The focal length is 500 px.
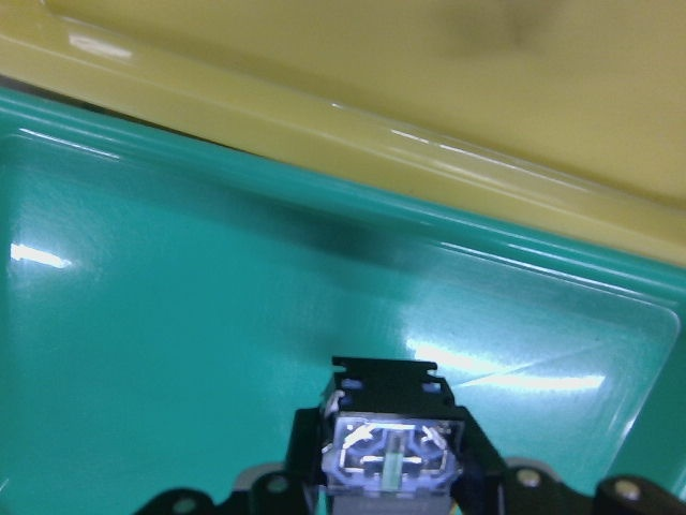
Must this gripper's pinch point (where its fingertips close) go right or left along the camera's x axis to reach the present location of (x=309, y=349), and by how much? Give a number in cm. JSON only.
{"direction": "left", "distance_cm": 2.8}

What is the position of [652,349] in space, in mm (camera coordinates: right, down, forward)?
(130, 39, 211)

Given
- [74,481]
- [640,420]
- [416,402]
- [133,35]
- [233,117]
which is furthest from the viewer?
[74,481]

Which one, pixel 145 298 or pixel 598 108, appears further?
pixel 145 298

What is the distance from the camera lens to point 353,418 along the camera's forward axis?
0.448 feet

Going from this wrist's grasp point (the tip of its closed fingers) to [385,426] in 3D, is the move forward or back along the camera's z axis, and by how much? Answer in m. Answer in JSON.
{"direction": "back", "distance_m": 0.023}

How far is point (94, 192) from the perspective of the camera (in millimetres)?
212

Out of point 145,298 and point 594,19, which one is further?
point 145,298

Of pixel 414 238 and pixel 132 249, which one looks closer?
pixel 414 238

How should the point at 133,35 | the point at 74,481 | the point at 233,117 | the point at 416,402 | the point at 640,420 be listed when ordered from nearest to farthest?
the point at 416,402, the point at 233,117, the point at 133,35, the point at 640,420, the point at 74,481

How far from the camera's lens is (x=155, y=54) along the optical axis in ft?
0.64

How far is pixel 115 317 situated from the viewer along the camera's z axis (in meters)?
0.23

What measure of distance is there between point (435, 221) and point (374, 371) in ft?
0.19

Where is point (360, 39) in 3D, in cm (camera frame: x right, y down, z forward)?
(0.6, -8.3, 19.0)

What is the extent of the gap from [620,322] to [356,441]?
134 mm

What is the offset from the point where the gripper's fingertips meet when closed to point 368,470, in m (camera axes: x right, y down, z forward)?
(-0.005, 0.001, -0.023)

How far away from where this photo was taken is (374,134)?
18.5 centimetres

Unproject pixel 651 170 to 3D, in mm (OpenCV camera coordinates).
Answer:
(120, -34, 195)

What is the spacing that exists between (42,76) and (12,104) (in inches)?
0.72

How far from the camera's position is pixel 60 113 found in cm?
18.1

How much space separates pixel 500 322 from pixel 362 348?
2.38 inches

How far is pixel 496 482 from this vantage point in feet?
0.37

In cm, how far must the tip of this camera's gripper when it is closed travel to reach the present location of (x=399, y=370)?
2.2

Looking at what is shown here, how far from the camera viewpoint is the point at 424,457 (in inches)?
5.46

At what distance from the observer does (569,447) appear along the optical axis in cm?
22.8

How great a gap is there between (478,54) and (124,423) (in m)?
0.23
